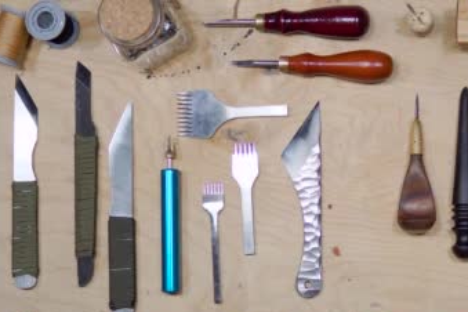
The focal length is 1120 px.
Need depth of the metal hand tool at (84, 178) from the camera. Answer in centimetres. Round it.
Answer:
102 centimetres, roughly.
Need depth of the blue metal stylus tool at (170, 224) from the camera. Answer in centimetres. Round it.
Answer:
101 centimetres, roughly.
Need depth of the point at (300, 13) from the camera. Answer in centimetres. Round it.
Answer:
101 centimetres, roughly.
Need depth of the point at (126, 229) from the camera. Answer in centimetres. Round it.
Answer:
102 centimetres, roughly.
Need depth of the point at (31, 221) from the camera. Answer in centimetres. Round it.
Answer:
102 centimetres, roughly.
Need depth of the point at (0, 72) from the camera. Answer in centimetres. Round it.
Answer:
104 centimetres, roughly.
